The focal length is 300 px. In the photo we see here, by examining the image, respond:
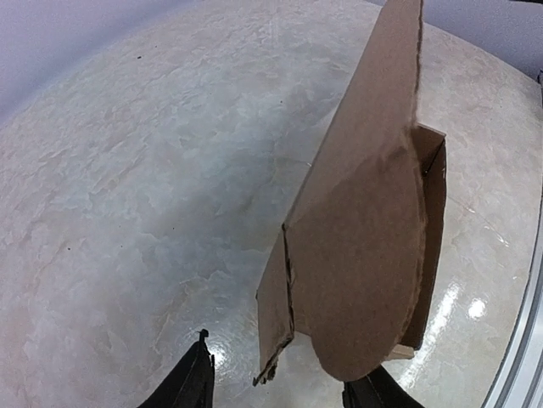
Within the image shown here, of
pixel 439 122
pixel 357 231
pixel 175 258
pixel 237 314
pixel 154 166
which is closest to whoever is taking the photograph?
pixel 357 231

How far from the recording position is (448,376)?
0.541 feet

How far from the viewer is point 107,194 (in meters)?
0.263

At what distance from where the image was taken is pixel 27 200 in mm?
263

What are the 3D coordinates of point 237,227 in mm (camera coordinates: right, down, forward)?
(-28, 18, 239)

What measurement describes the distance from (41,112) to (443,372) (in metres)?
0.582

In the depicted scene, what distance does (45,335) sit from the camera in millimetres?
186

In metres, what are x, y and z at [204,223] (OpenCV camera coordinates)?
(-0.056, 0.015, 0.242)

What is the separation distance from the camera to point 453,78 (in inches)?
14.19

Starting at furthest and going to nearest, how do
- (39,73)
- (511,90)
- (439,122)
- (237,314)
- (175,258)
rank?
(39,73) → (511,90) → (439,122) → (175,258) → (237,314)

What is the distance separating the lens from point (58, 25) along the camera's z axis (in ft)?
1.218

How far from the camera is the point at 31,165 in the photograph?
0.293 m

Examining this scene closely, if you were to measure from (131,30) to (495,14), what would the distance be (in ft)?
2.469

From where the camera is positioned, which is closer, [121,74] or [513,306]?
[513,306]

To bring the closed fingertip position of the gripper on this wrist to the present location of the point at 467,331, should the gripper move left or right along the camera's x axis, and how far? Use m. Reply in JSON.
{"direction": "right", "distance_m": 0.147}

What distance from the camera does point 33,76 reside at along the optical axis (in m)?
0.386

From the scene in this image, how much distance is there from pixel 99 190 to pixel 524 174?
1.528ft

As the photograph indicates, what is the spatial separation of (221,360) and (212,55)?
386 mm

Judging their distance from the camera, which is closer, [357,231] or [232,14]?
[357,231]

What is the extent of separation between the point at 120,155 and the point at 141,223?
0.096 metres

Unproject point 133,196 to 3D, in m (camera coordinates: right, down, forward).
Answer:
(-0.129, -0.007, 0.259)

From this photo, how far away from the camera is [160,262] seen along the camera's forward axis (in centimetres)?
22.4

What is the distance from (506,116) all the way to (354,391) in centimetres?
42.4

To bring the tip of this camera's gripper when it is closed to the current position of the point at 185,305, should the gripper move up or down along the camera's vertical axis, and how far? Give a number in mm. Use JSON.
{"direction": "down", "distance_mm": 23}

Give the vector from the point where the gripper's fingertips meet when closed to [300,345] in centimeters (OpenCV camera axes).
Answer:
(1.8, 4.5, 9.3)

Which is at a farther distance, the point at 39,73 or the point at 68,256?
the point at 39,73

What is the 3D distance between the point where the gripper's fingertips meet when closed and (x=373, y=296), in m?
0.061
